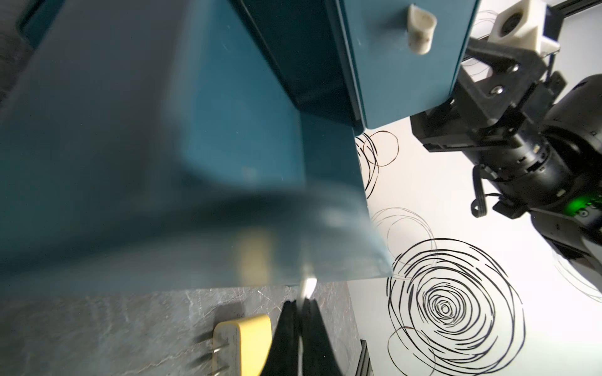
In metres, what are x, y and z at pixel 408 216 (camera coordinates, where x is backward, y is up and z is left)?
(-0.652, -0.076, -0.339)

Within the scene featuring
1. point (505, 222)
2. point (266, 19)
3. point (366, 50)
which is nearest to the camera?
point (366, 50)

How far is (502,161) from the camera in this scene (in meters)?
0.209

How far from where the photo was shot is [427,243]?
61.9 centimetres

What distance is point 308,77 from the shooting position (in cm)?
21.7

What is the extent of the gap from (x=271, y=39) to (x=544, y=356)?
2.739ft

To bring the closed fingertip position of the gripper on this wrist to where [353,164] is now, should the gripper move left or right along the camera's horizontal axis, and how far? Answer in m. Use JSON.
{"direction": "right", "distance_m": 0.052}

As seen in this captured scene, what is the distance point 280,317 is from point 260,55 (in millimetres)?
179

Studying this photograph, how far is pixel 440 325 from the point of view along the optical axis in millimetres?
572

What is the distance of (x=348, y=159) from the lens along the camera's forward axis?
20.2 cm

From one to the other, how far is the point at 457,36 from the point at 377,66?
5.1cm

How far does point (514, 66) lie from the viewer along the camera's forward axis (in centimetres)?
17.3

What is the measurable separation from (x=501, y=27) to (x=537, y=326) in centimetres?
66.1

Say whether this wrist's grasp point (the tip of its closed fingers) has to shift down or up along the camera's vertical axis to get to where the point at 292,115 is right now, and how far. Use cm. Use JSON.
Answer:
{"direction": "up", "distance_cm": 12.4}

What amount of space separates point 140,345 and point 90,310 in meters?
0.034

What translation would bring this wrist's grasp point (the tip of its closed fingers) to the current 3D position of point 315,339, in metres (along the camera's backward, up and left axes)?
(0.028, 0.005, -0.005)

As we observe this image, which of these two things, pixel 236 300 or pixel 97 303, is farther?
pixel 236 300

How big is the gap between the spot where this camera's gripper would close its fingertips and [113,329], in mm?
99

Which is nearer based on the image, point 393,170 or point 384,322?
point 384,322

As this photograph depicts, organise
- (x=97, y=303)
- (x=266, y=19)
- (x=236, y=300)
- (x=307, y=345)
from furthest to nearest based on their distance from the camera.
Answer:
(x=236, y=300)
(x=266, y=19)
(x=97, y=303)
(x=307, y=345)

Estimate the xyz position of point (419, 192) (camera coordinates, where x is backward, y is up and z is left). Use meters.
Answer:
(-0.654, -0.007, -0.377)

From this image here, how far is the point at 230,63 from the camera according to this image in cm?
12.3

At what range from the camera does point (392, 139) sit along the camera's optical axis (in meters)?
0.721

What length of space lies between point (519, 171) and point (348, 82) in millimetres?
198

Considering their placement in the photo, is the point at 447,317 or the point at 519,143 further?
the point at 447,317

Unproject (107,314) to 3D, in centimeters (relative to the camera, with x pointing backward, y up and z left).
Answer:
(-10.8, -6.0, 9.8)

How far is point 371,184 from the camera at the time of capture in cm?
71.7
